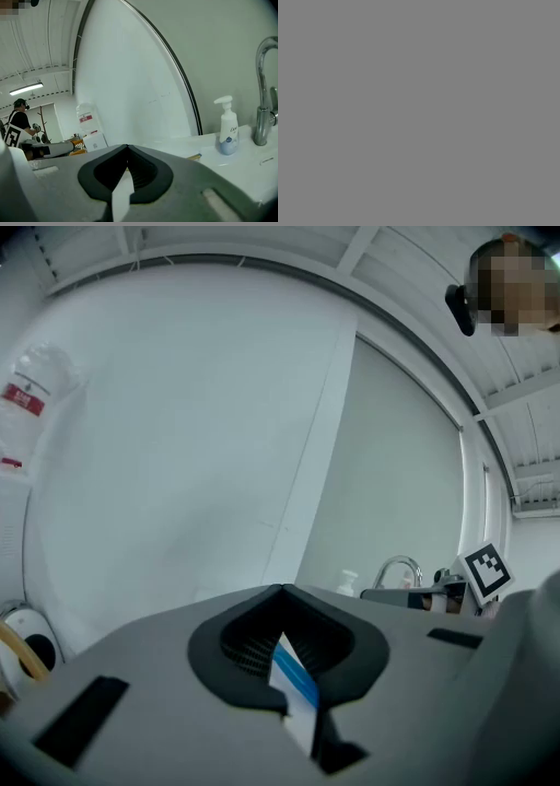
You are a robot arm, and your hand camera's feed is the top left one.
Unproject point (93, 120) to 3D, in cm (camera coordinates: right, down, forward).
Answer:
(-66.7, 13.9, 102.5)

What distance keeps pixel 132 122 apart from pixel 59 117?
13.147 ft

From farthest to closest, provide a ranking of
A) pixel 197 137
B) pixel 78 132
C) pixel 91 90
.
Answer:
pixel 78 132 > pixel 91 90 > pixel 197 137

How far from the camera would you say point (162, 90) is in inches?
12.81

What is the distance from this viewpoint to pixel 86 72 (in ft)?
3.212

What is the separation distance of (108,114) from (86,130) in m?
0.538

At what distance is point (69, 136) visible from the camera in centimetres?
262.2

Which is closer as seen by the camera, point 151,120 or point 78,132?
point 151,120

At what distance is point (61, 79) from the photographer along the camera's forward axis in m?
1.823

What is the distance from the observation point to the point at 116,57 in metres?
0.462

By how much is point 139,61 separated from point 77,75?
7.131ft

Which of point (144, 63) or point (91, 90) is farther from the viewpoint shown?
point (91, 90)

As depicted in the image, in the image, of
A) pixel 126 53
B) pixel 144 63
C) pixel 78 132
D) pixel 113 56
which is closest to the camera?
pixel 144 63

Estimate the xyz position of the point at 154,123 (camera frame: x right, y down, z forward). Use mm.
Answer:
(80, 66, 408)

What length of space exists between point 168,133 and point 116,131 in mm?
531

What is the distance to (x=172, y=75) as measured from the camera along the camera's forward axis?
0.282m

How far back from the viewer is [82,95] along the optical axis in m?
1.449

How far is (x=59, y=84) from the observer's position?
1980mm

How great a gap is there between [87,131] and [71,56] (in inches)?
70.22

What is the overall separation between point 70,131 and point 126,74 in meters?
3.903

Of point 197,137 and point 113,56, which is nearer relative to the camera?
point 197,137

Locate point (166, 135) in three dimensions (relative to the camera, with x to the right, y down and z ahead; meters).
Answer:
(0.138, 0.121, 0.374)

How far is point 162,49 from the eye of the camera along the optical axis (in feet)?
1.052
